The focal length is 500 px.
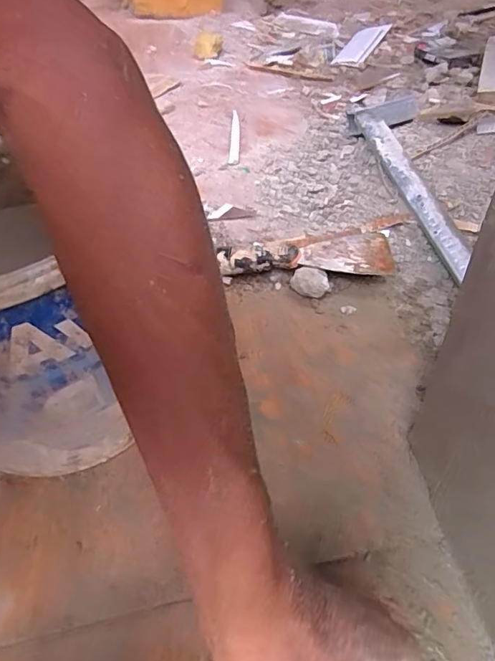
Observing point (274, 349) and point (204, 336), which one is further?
point (274, 349)

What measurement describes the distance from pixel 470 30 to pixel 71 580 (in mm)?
944

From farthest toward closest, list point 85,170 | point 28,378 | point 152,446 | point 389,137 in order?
point 389,137 > point 28,378 > point 152,446 > point 85,170

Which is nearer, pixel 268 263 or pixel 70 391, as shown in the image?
pixel 70 391

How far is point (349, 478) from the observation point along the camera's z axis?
380mm

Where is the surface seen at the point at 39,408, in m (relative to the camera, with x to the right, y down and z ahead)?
(-0.127, 0.046, 0.339)

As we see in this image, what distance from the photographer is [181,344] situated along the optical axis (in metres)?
0.207

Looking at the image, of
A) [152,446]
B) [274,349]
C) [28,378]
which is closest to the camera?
[152,446]

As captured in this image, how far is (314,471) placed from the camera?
0.385m

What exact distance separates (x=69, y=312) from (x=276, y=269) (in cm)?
25.8

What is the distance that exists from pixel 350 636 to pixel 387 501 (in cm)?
16.2

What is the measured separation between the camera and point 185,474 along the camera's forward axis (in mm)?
216

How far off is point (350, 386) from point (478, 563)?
162mm

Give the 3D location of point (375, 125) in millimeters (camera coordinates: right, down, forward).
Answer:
(154, -248, 571)

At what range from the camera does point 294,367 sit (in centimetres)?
44.6

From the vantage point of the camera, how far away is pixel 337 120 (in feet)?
2.274

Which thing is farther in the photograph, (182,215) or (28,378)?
(28,378)

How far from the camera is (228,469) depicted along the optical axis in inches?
8.32

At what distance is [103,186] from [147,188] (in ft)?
0.054

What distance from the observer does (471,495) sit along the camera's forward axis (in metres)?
0.312

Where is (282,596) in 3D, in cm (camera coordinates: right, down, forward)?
(1.5, 10.3, 20.9)

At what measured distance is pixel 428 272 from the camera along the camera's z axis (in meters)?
0.489

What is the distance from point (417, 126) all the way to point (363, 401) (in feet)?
1.300
